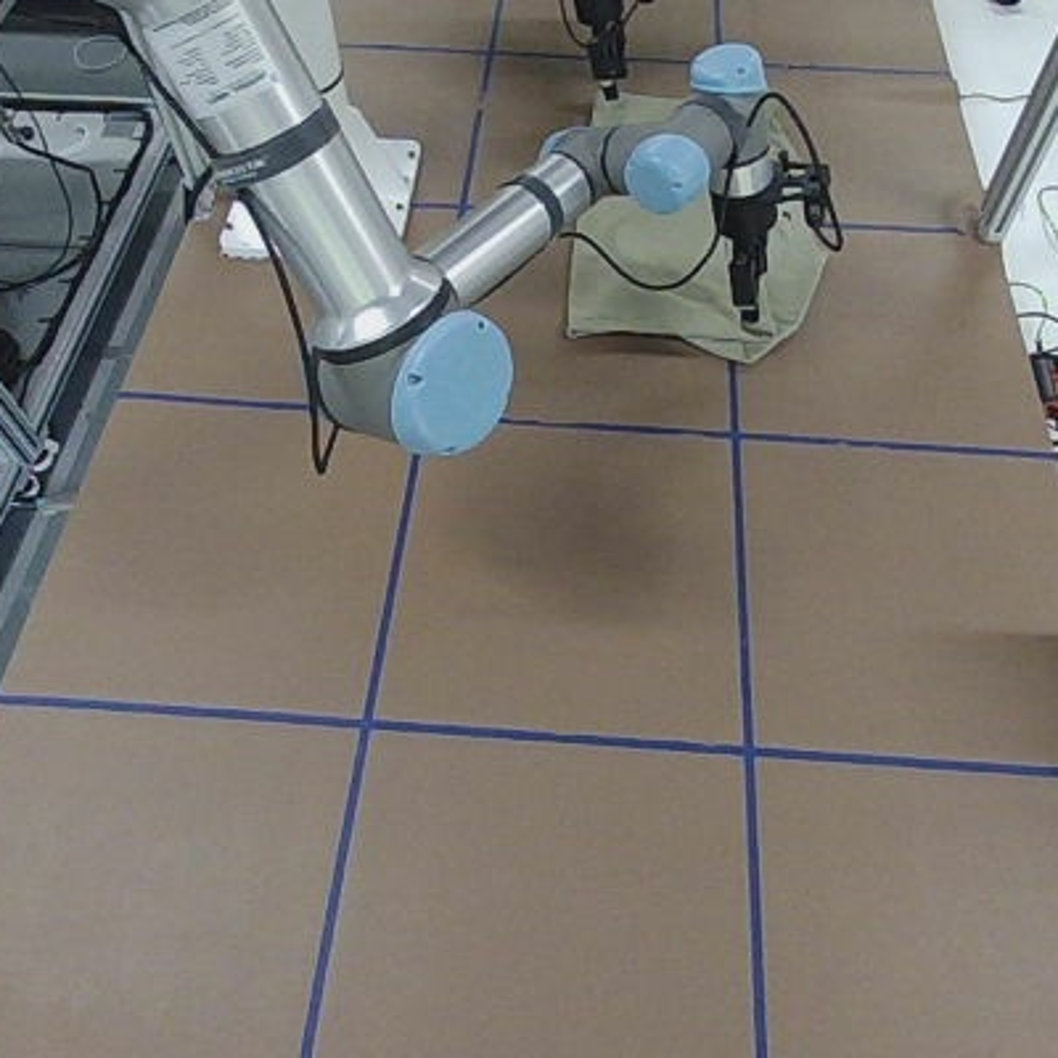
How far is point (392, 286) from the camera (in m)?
0.734
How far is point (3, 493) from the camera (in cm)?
205.6
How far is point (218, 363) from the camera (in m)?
1.305
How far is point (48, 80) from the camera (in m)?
3.082
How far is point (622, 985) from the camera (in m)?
0.888
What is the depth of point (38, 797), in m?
0.980
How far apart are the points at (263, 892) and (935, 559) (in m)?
0.808
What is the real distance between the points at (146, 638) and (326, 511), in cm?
24.1
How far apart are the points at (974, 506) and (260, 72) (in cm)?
94.1
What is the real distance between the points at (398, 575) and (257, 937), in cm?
38.9
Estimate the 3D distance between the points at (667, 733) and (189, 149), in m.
1.034
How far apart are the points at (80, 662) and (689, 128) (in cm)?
85.7
